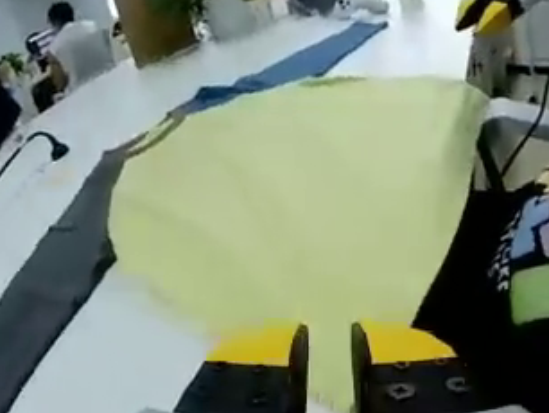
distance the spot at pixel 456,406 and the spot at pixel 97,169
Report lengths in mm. 490
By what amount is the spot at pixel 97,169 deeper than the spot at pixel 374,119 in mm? 97
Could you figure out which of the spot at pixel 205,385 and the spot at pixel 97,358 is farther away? spot at pixel 97,358
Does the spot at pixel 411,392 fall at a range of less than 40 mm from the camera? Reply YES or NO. NO.
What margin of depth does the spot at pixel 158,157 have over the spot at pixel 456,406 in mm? 373
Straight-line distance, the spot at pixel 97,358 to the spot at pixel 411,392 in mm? 223
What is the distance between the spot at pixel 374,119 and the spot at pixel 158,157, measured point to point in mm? 254
